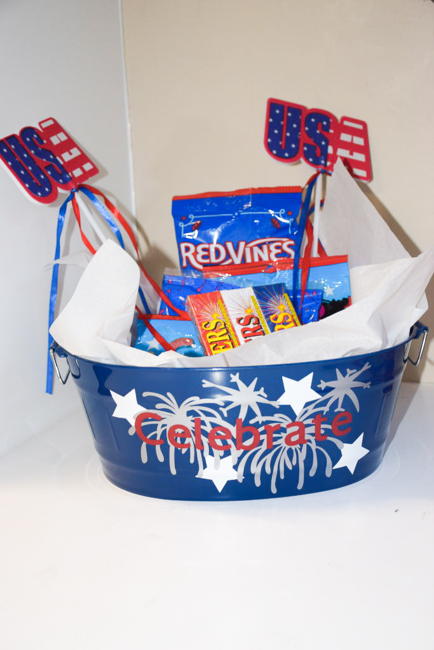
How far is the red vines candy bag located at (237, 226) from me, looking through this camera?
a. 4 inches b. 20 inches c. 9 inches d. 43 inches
d.

